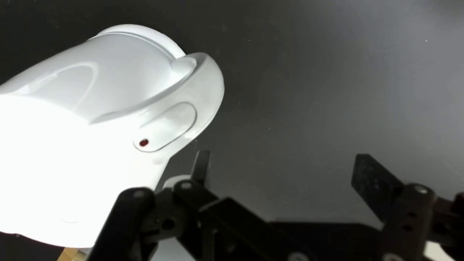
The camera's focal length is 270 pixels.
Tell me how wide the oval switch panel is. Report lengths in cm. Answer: 1.7
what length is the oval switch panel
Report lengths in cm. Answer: 4.0
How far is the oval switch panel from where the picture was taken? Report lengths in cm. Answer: 15.3
